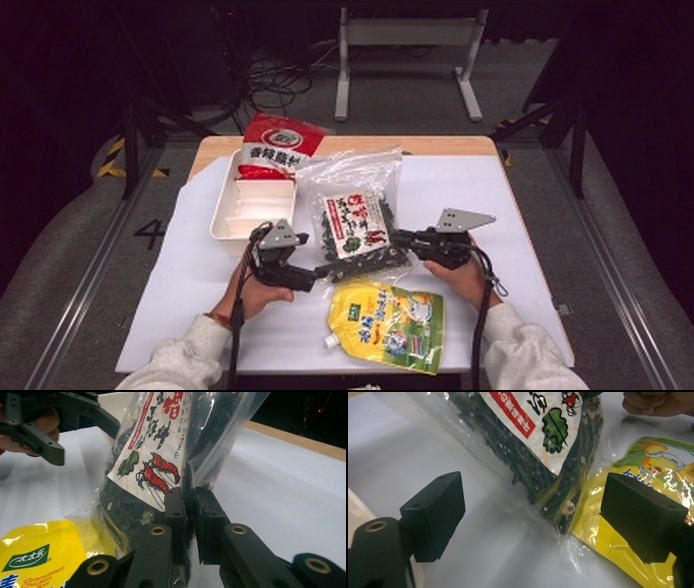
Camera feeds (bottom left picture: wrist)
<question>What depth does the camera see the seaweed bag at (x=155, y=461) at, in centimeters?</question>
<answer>~13.1 cm</answer>
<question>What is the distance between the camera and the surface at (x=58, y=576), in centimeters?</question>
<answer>~13.6 cm</answer>
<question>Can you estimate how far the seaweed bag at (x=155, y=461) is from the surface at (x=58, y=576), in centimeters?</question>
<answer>~11.6 cm</answer>
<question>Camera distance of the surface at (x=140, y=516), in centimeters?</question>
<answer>~10.6 cm</answer>
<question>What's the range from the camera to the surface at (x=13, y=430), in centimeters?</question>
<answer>~16.0 cm</answer>
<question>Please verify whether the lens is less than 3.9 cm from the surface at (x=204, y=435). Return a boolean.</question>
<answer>false</answer>
